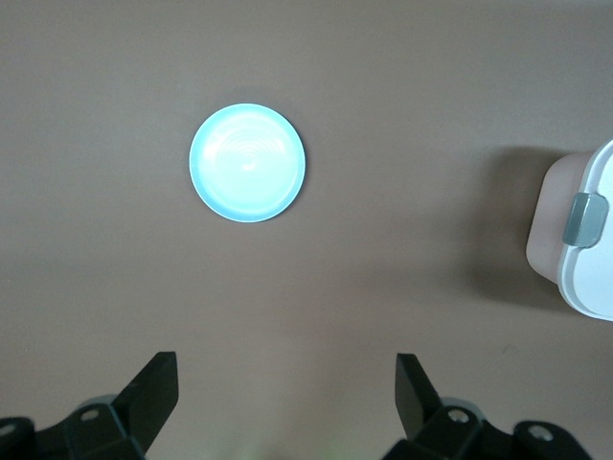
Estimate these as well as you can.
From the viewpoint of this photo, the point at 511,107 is 572 millimeters away.
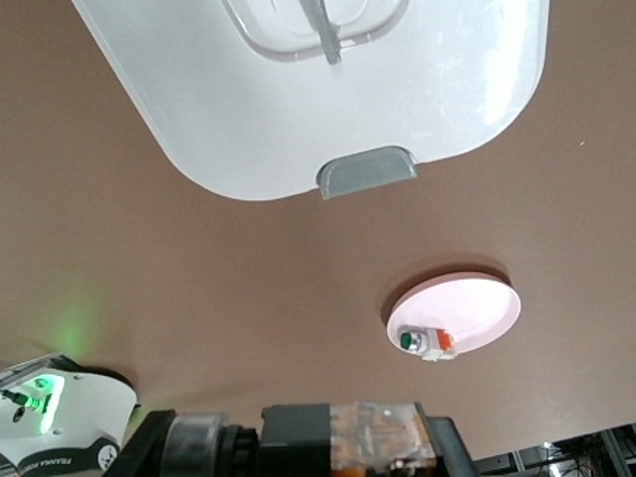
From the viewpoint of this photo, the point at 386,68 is 313 millimeters away.
